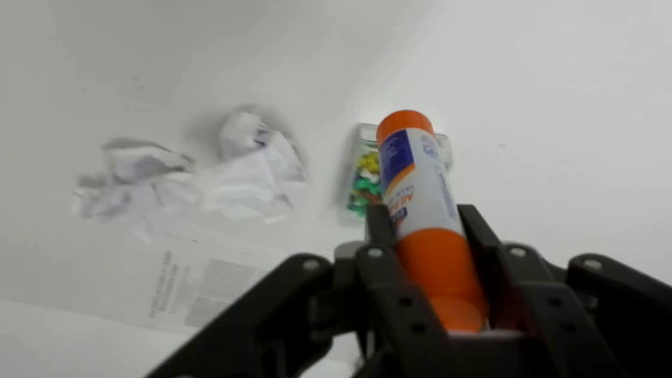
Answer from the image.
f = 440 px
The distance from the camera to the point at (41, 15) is 26.1 cm.
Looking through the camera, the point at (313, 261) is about 12.1 cm away.
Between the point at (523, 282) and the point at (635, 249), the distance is 41.4 cm.
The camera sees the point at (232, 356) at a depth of 8.8 cm.
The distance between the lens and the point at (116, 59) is 28.2 cm.
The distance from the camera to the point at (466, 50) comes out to 27.3 cm.
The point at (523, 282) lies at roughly 10.5 cm from the camera.
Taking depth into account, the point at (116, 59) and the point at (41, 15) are 4.4 cm apart.
